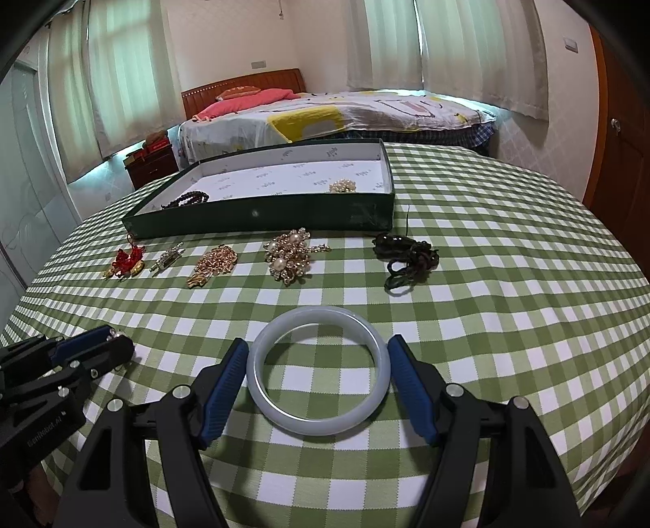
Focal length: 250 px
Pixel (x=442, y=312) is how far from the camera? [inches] 5.4 inches.
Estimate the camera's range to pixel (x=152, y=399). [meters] That's 0.114 meters.
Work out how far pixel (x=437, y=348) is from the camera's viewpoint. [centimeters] The camera is 12.2 centimeters from pixel (x=437, y=348).
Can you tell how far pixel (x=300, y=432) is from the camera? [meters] Approximately 0.093 meters.
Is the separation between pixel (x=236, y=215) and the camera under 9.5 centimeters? No
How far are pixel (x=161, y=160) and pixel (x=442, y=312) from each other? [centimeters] About 234.4 centimeters apart.
